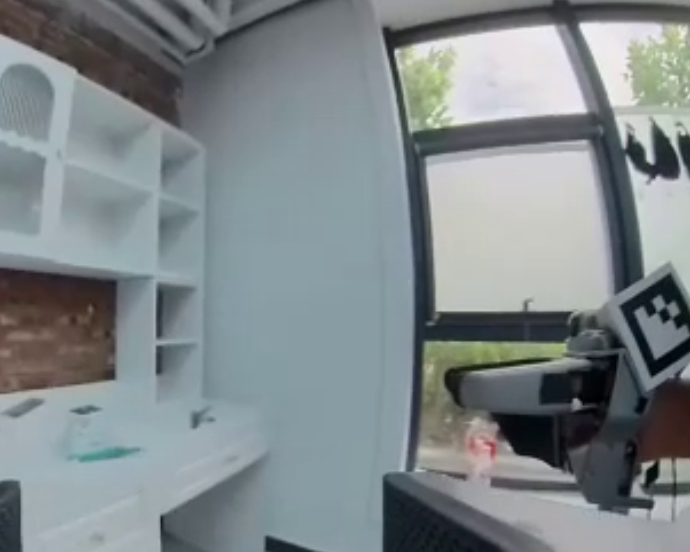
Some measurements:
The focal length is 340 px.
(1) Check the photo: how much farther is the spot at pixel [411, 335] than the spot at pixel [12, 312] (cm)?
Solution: 55.2 centimetres
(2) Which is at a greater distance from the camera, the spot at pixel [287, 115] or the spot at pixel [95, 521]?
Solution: The spot at pixel [287, 115]
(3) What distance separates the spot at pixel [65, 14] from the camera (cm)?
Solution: 102.5 centimetres
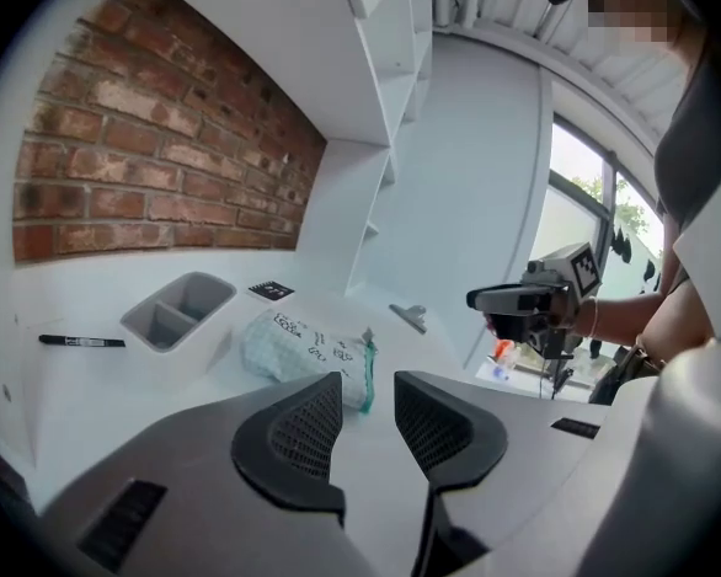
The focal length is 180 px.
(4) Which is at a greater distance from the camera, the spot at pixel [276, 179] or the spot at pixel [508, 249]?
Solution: The spot at pixel [508, 249]
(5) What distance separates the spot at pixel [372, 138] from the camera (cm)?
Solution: 47.8 centimetres
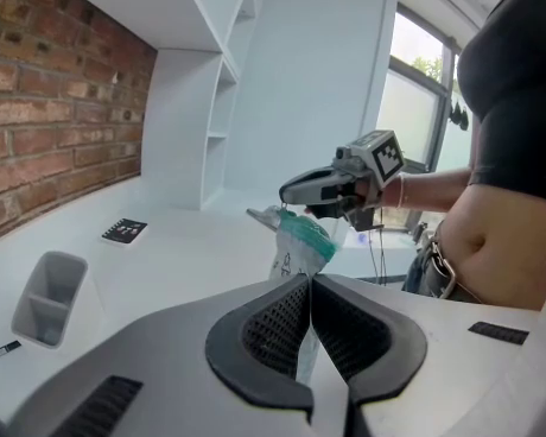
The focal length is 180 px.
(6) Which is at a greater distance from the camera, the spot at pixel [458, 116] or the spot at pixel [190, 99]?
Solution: The spot at pixel [458, 116]
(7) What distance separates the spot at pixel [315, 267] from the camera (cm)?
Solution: 11.4 centimetres
